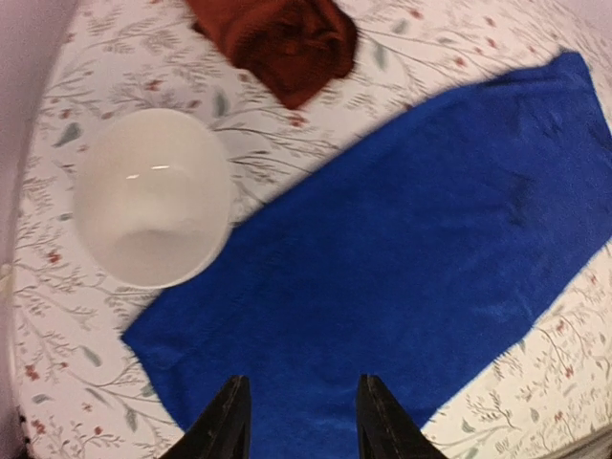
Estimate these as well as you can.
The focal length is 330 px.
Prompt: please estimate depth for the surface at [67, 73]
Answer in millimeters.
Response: 250 mm

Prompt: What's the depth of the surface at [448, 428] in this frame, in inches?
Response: 10.3 in

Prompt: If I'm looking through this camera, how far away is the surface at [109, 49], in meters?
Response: 0.257 m

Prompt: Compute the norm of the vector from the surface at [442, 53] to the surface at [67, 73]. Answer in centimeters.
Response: 39.9 cm

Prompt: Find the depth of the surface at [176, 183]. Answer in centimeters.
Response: 22.7 cm

